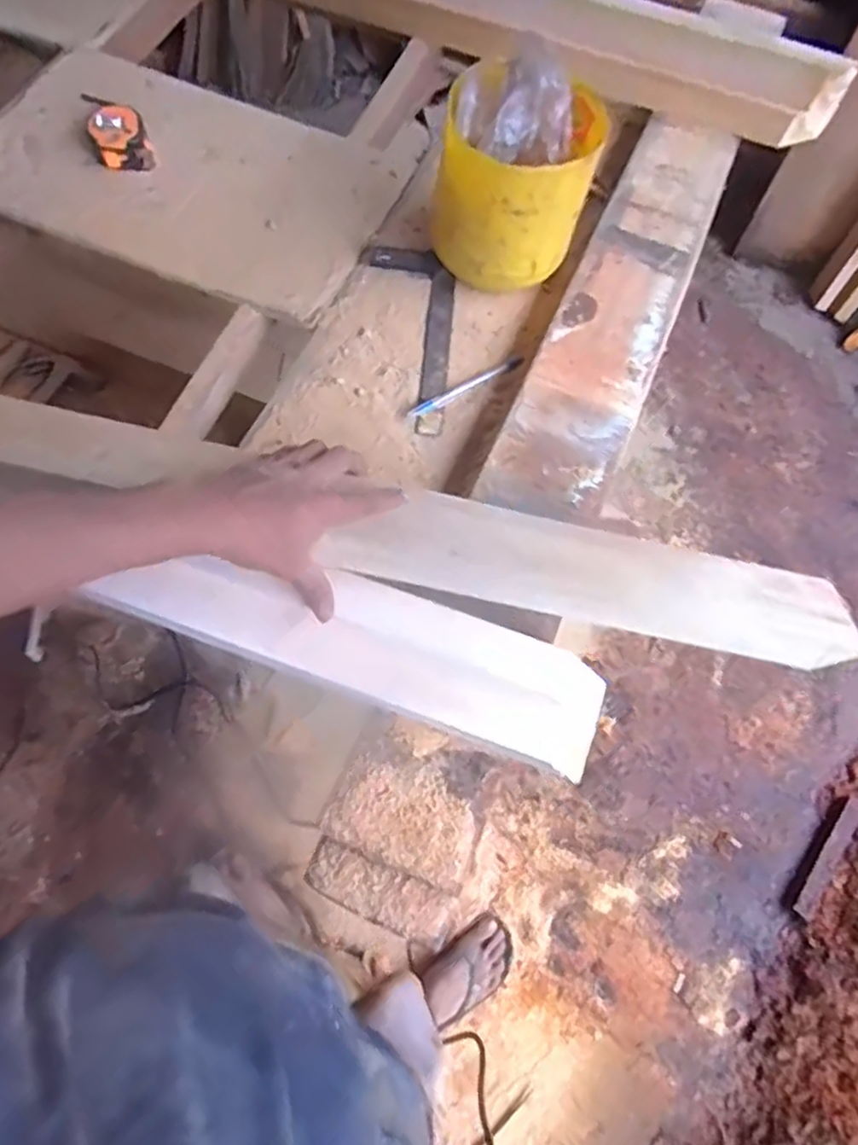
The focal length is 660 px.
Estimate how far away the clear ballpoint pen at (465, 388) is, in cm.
70.2
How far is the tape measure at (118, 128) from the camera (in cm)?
80.2
